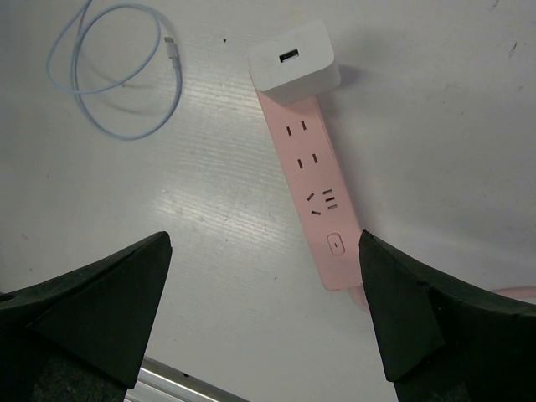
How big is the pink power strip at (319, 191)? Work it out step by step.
True size ≈ 15.5 cm
Edges: (290, 106), (352, 287)
Apparent size = √((352 − 290)² + (287 − 106)²) = 191 px
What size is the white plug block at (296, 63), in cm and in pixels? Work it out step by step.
True size ≈ 5.4 cm
Edges: (252, 79), (332, 51)
Apparent size = √((332 − 252)² + (79 − 51)²) = 85 px
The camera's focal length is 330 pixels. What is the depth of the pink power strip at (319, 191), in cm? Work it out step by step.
Depth = focal length × true size ÷ apparent size = 330 × 15.5 ÷ 191 = 26.8 cm
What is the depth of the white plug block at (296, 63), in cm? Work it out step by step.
Depth = focal length × true size ÷ apparent size = 330 × 5.4 ÷ 85 = 21.0 cm
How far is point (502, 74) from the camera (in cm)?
24.9
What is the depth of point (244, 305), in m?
0.326
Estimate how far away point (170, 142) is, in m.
0.328
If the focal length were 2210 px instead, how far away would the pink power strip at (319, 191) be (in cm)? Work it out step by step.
Depth = focal length × true size ÷ apparent size = 2210 × 15.5 ÷ 191 = 179.3 cm
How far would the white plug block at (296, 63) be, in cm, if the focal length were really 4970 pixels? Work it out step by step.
Depth = focal length × true size ÷ apparent size = 4970 × 5.4 ÷ 85 = 315.7 cm
